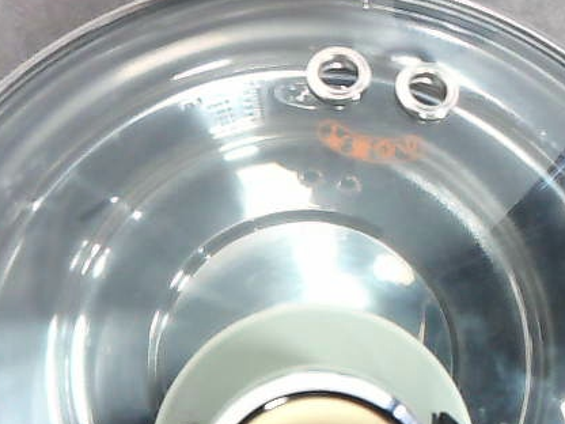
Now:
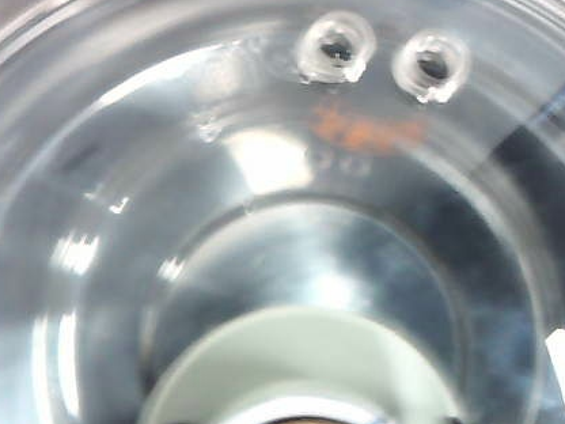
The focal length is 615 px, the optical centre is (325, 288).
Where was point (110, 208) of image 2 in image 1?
[124, 220]
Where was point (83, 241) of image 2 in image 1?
[97, 251]
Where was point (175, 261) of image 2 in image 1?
[183, 273]
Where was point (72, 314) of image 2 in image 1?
[83, 321]
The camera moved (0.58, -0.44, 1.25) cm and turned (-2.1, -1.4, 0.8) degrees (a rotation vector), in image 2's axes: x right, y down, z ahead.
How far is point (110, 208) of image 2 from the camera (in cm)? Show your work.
Same point in image 1: (124, 220)
Lens distortion: small
With the camera's turn undone = (124, 220) rotated by (2.1, 1.4, -0.8) degrees = (139, 200)
Parallax in x = 139 - 110 = 29 px
Pixels from centre = 139 - 325 = -186 px
Depth = (focal length × move right - pixels from centre × move ahead) / parallax = (615 × 0.58 - (-186) × 1.25) / 29 = (356.7 - (-232.5)) / 29 = 589.2 / 29 = 20.3 cm
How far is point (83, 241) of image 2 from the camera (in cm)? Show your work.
Same point in image 1: (97, 251)
Lens distortion: small
With the camera's turn undone = (97, 251) rotated by (2.1, 1.4, -0.8) degrees = (113, 232)
Parallax in x = 113 - 83 = 30 px
Pixels from centre = 113 - 325 = -212 px
Depth = (focal length × move right - pixels from centre × move ahead) / parallax = (615 × 0.58 - (-212) × 1.25) / 30 = (356.7 - (-265)) / 30 = 621.7 / 30 = 20.7 cm
